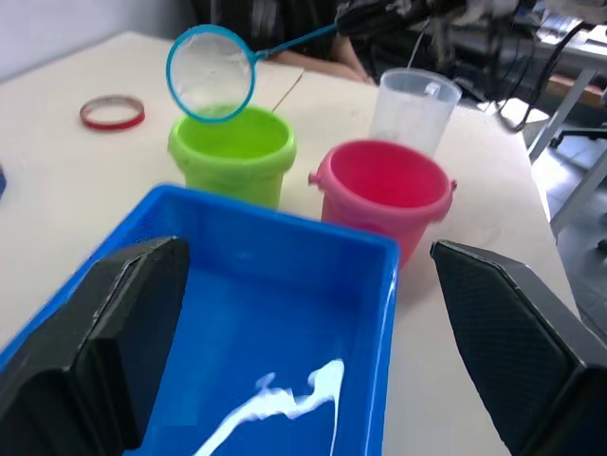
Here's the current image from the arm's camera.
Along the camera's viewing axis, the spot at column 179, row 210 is 30.2 centimetres out.
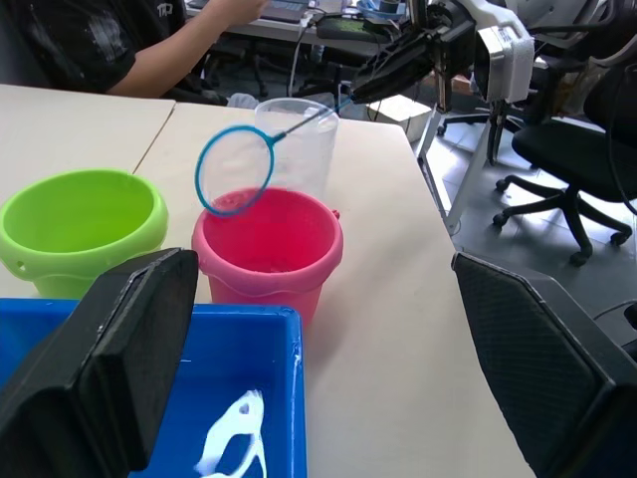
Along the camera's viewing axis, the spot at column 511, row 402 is 7.4 centimetres out.
